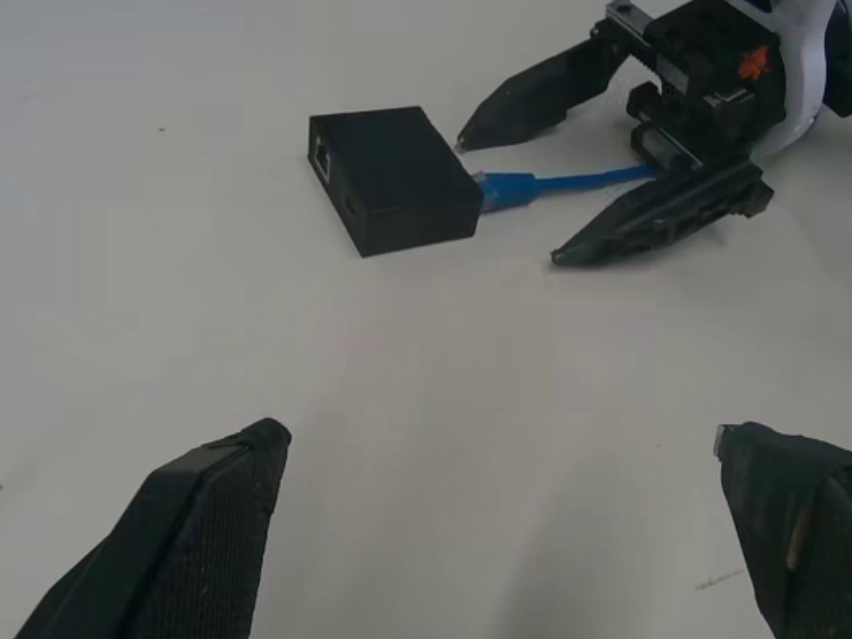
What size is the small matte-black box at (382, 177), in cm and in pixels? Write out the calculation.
Physical size ≈ 4.9 cm
Edges: (324, 189), (461, 163)
Size in the image = √((461 − 324)² + (189 − 163)²) = 139 px
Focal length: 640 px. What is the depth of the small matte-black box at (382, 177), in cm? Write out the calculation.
Distance = focal length × physical size / size in the image = 640 × 4.9 / 139 = 22.6 cm
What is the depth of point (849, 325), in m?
0.244
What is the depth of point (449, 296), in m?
0.212
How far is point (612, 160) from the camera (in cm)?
27.6
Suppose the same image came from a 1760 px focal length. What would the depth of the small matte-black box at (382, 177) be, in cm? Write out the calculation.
Distance = focal length × physical size / size in the image = 1760 × 4.9 / 139 = 62.0 cm
